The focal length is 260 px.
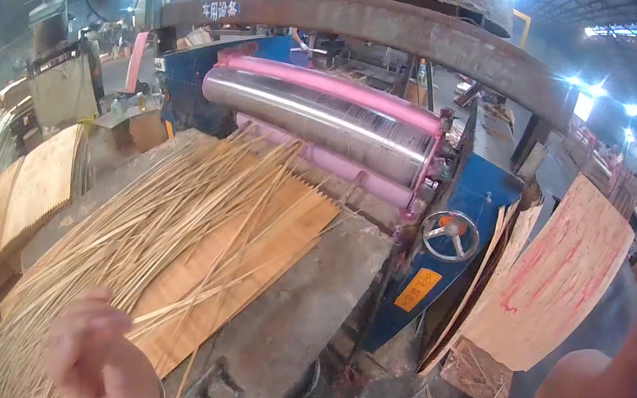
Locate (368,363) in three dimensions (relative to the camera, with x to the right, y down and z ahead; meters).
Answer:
(0.304, 0.972, 1.286)

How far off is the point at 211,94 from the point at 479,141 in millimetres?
1279

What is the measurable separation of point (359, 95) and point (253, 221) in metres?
0.621

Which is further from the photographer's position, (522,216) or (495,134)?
(495,134)

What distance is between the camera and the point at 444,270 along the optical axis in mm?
768

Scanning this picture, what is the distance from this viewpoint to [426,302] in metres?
0.895

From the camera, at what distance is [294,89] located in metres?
1.039

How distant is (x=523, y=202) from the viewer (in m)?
0.597

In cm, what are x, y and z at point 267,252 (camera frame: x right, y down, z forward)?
(-14.5, 15.4, 72.0)

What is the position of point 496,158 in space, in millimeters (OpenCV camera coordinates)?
(471, -112, 560)

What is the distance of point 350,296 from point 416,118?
2.152ft

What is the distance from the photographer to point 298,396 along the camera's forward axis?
24.01 inches

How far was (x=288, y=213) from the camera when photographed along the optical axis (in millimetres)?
819

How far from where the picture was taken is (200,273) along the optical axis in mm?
635

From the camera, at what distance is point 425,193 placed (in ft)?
4.016

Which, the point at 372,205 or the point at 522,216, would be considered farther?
the point at 372,205

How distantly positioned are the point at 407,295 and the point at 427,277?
16.3cm

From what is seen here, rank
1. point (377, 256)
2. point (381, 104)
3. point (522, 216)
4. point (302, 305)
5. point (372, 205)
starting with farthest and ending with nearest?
point (372, 205)
point (381, 104)
point (377, 256)
point (302, 305)
point (522, 216)

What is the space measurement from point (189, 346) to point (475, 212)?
2.553 ft

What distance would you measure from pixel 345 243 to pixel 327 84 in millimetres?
648

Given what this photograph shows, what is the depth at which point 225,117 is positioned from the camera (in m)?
1.550

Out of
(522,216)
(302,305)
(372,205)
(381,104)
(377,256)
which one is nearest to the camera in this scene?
(522,216)

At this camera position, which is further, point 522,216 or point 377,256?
point 377,256
